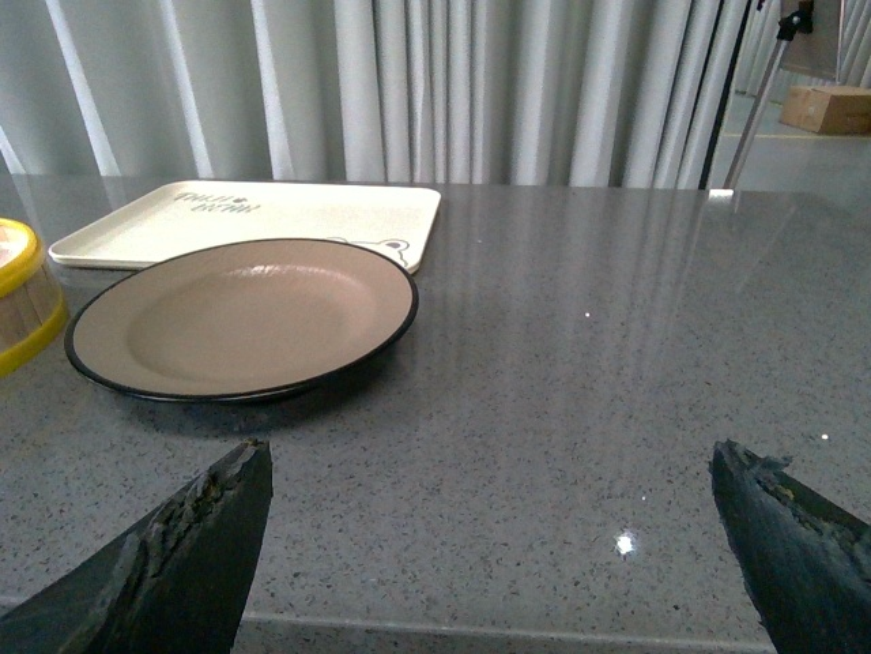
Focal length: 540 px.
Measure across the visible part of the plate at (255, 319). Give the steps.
Real span ≈ 21.6 cm
Edge pixels: (65, 343), (416, 299)
Apparent span = √((416 - 65)² + (343 - 299)²) = 354 px
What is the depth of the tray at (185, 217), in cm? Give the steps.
Real span ≈ 38.2 cm
Edge pixels: (92, 224), (430, 227)
Apparent span = √((430 - 92)² + (227 - 224)²) = 338 px
Distance = focal length · real span / apparent span = 540 · 38.2 / 338 = 61.0 cm
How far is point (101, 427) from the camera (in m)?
0.331
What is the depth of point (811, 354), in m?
0.402
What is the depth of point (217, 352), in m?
0.370
